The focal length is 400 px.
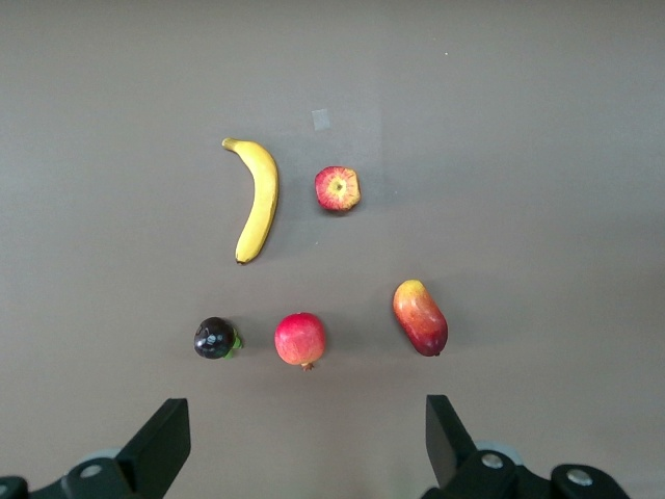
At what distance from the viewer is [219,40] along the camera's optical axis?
60.4 centimetres

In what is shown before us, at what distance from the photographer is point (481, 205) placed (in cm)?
63.0

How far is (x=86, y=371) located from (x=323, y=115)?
0.56 metres

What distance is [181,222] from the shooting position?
0.63 m

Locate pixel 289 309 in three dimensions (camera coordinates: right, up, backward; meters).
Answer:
(-0.074, -0.088, -0.645)

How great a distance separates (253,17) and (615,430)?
88.5cm

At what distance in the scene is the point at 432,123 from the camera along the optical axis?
0.62 m

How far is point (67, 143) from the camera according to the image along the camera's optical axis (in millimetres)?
617

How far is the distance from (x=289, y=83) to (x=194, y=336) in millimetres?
408

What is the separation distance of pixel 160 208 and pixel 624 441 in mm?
854

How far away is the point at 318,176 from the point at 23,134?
464 mm

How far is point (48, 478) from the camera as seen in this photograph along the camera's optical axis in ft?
2.20

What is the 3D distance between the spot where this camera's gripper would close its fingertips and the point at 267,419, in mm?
550

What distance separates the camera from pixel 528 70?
61.1 centimetres

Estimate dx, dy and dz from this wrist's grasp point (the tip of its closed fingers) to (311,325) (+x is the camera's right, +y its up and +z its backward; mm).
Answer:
(-26, -44, -430)

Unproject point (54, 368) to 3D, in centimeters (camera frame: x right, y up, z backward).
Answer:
(-45.9, -18.7, -65.1)

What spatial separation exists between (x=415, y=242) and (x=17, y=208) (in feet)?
2.06

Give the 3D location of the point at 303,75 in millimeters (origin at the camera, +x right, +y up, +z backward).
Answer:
(-48, 272, -611)

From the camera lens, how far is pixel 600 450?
26.48 inches

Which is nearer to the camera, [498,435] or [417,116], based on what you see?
[417,116]

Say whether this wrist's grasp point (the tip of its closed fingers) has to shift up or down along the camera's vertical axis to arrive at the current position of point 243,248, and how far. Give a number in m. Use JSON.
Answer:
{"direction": "up", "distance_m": 0.070}

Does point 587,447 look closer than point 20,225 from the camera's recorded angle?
No

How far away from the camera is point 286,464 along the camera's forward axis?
2.200 feet

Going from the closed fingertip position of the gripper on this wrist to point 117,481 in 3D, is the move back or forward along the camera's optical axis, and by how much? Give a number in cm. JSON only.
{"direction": "back", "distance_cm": 6.5}

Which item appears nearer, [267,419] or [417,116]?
[417,116]
